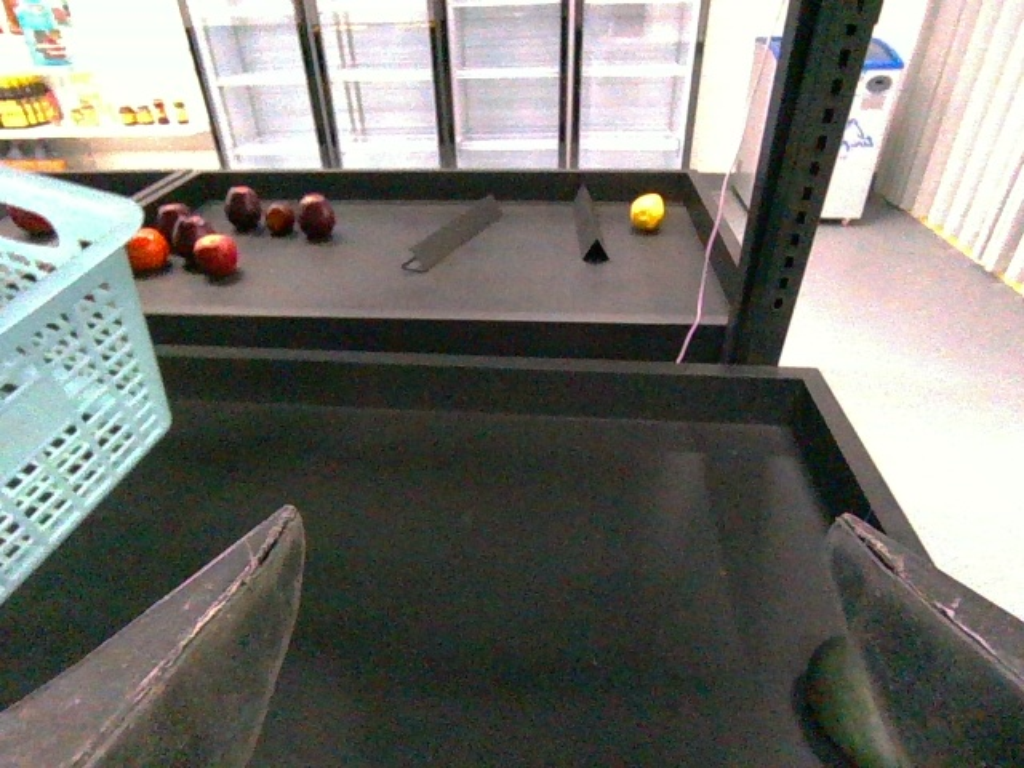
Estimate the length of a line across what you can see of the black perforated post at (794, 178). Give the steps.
True size ≈ 7.0 cm
Endpoints: (759, 168), (825, 187)
Size in pixels = √((825 − 759)² + (187 − 168)²) = 69 px
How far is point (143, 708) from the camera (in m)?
0.063
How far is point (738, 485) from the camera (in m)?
0.689
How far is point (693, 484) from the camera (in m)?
0.691
